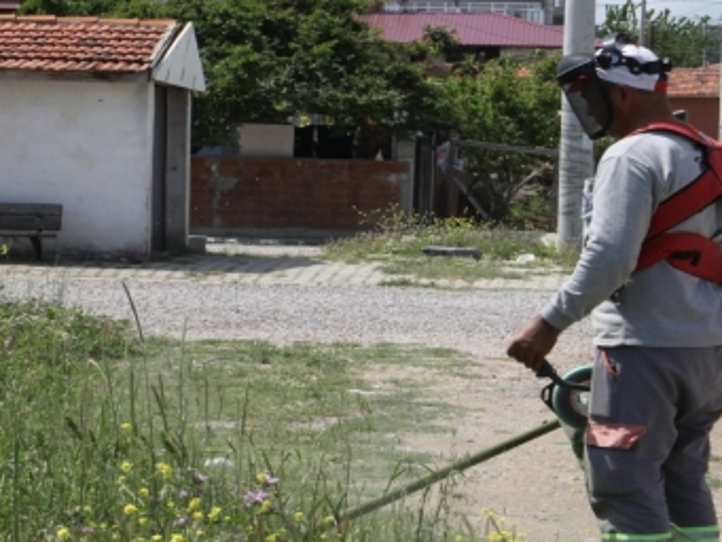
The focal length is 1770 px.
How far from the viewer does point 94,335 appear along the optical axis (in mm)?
10281

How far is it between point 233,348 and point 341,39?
1627 cm

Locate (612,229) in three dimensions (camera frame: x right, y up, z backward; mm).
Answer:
(714, 117, -5001)

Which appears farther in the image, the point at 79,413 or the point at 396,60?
the point at 396,60

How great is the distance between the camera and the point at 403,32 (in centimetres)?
5432

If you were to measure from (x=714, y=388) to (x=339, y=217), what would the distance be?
2184cm

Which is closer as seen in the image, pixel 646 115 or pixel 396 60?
pixel 646 115

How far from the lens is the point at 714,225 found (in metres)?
5.22

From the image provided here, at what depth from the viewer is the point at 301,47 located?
27574mm

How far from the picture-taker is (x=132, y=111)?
2050 cm

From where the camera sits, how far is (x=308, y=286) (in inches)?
686

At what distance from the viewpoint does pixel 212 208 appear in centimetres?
2711

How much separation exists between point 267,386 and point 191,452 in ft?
13.7

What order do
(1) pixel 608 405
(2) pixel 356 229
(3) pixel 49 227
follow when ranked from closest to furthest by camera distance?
(1) pixel 608 405
(3) pixel 49 227
(2) pixel 356 229

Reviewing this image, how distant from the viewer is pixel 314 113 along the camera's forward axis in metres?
27.1

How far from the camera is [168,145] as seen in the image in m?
22.3

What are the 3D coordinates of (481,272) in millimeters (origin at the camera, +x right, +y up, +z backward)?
(1333, -12, -19539)

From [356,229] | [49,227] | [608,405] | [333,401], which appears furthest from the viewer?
[356,229]

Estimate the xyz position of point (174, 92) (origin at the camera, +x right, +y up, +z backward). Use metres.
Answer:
(-2.32, 2.23, -22.24)

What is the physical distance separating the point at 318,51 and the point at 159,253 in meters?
6.94

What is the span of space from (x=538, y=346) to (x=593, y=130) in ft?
2.37

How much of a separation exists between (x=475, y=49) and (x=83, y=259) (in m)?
35.6

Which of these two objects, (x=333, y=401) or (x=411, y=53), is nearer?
(x=333, y=401)
